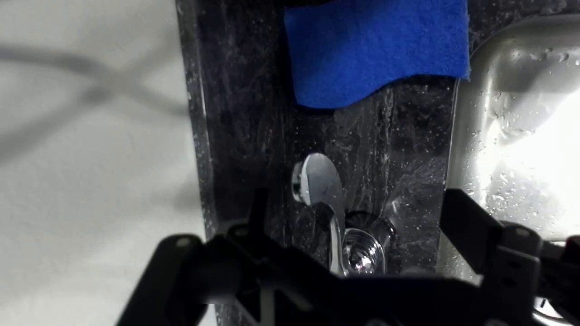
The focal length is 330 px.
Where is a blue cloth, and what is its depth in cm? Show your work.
Location: (375, 49)
Edge pixels: (289, 54), (468, 54)
Apparent span = 468 - 289 = 179 px
Physical span: about 11.2 cm
Distance from the camera = focal length * physical span / apparent span = 330 * 11.2 / 179 = 20.6 cm
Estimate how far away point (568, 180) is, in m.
0.32
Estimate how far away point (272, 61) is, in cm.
23.3
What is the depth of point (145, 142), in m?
0.17
